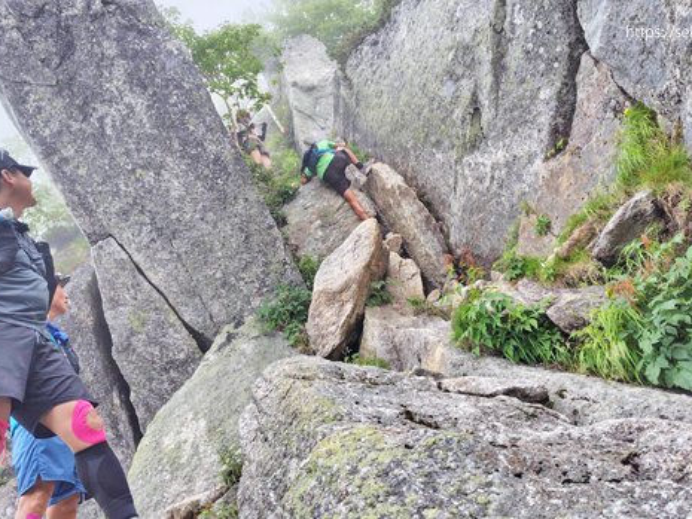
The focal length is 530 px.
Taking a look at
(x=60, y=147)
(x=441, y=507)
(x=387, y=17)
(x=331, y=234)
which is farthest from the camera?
(x=387, y=17)

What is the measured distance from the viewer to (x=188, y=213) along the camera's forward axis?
971 centimetres

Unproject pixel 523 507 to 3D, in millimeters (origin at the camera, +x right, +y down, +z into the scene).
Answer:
(688, 966, 2077)

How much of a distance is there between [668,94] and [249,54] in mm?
11555

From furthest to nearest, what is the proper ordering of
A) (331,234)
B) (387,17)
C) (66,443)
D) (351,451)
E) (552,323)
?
1. (387,17)
2. (331,234)
3. (552,323)
4. (66,443)
5. (351,451)

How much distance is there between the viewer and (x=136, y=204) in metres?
9.55

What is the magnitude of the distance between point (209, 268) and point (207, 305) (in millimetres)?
678

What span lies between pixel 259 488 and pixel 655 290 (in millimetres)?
3827

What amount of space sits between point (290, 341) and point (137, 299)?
3.11 metres

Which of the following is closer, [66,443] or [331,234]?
[66,443]

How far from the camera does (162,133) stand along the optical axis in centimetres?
968

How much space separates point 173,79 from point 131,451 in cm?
690

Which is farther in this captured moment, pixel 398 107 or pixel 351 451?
pixel 398 107

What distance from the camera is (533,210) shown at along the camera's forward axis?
7.96 meters

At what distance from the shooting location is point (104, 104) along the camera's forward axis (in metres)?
9.50

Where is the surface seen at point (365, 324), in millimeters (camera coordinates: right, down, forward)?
(288, 972, 7930)

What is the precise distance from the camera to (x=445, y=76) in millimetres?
10331

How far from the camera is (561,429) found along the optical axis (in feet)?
9.91

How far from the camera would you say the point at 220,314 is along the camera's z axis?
31.9ft

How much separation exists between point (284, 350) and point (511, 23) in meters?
6.44

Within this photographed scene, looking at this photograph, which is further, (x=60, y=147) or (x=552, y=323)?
(x=60, y=147)

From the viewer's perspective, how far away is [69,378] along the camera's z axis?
4602 mm

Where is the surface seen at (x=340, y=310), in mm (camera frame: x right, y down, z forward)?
(-90, 768, 8109)
